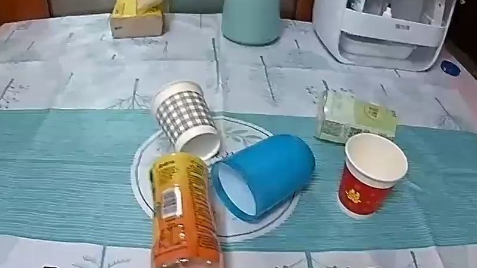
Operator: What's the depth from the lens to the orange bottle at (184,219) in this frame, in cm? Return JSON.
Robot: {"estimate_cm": 31.4}
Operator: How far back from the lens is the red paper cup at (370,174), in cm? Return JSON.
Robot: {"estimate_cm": 33.7}
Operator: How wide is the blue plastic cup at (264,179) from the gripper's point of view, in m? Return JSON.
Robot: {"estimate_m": 0.071}
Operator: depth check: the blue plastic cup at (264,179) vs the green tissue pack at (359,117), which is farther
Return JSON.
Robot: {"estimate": "green tissue pack"}
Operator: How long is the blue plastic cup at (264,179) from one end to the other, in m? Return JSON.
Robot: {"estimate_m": 0.115}
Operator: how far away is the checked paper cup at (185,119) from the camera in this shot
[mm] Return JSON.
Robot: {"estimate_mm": 416}
